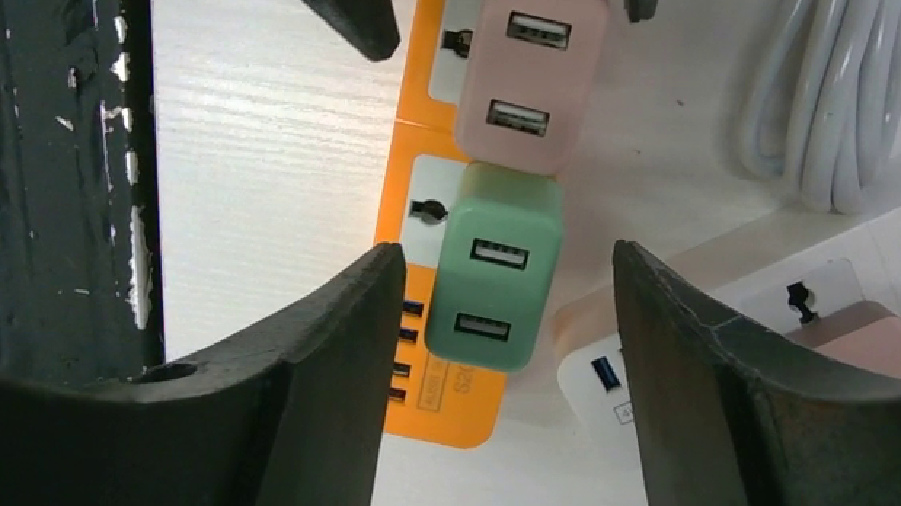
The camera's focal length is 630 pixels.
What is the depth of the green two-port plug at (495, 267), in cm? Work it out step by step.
Physical span: about 2.5 cm
Edge pixels: (439, 255), (550, 280)
Span in the image = sqrt((550 - 439)^2 + (280 - 255)^2) = 114 px
Distance from the camera = focal length * physical span / span in the image = 630 * 2.5 / 114 = 13.8 cm
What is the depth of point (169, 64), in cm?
20.5
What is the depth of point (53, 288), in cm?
22.6
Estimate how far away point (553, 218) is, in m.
0.135
